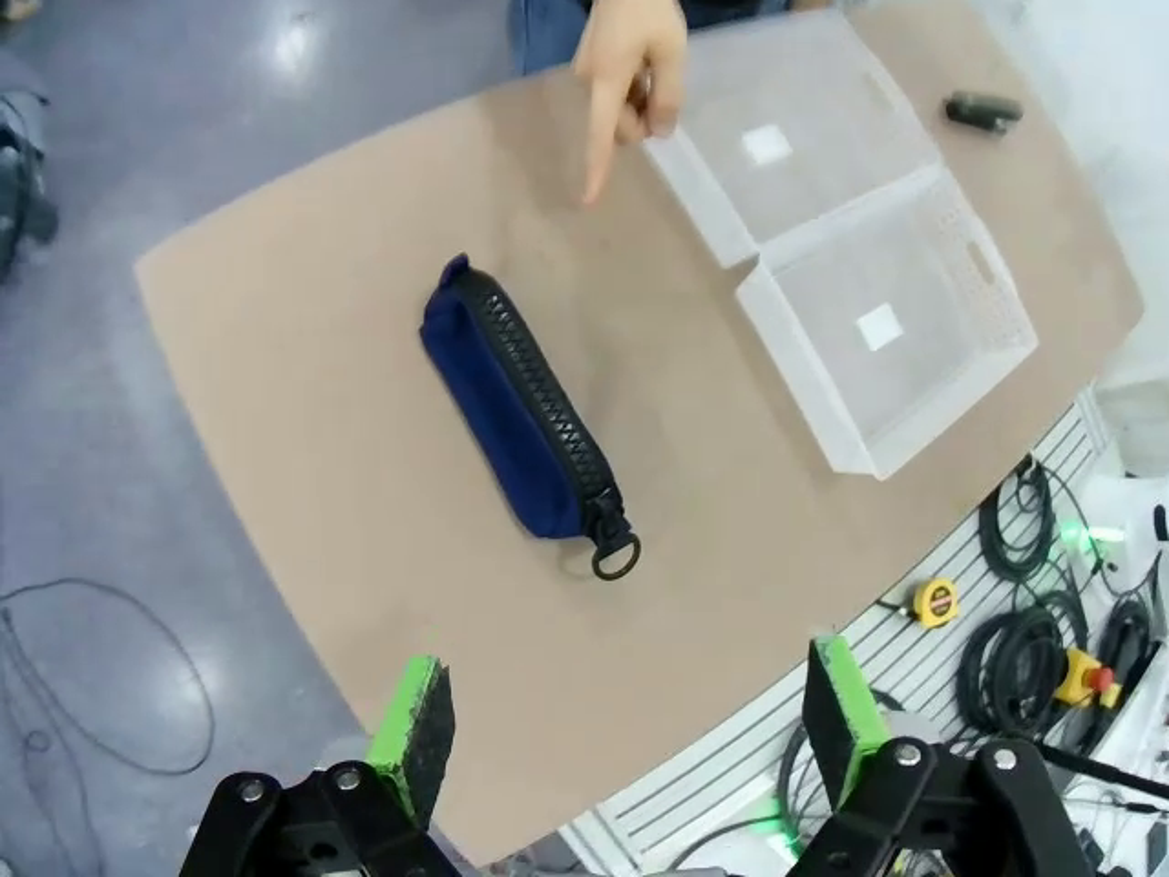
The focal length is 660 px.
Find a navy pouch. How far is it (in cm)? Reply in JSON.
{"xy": [554, 474], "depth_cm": 45.4}
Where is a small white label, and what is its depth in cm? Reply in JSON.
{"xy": [879, 324], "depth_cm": 61.0}
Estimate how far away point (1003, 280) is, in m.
0.577
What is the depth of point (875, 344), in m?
0.606
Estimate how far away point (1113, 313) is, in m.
0.729
